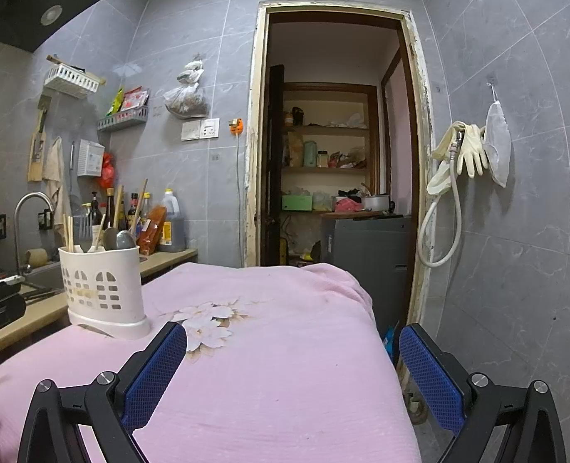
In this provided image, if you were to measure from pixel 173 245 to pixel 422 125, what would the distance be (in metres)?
1.14

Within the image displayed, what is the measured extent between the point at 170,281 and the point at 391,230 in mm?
1140

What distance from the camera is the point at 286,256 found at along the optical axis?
2139mm

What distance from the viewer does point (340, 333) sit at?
1.116ft

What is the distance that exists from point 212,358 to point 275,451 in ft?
0.51

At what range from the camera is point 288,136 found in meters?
2.22

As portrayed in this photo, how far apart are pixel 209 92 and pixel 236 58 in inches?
7.93

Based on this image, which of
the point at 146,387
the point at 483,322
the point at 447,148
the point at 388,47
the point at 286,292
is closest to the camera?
the point at 146,387

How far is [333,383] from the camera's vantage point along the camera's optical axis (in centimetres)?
23.0

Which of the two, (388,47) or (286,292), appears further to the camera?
(388,47)

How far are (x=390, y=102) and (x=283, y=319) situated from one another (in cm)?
202.2

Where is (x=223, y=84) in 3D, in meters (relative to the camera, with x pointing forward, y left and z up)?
(0.955, 0.265, 0.639)

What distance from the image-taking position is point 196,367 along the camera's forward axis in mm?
251

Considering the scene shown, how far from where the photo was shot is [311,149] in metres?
2.22

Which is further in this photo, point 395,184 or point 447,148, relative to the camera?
point 395,184

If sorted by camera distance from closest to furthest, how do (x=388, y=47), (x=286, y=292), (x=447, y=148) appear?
(x=286, y=292) < (x=447, y=148) < (x=388, y=47)

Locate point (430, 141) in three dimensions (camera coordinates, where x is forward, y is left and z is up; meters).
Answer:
(0.894, -0.598, 0.384)

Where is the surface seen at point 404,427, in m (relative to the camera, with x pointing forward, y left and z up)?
(0.157, -0.105, -0.170)

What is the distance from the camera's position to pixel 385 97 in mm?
1891

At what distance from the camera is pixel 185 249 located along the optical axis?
3.308 feet

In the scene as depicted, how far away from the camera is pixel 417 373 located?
0.08 metres

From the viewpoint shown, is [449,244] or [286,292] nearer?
[286,292]

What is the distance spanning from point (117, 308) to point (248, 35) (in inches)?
47.15
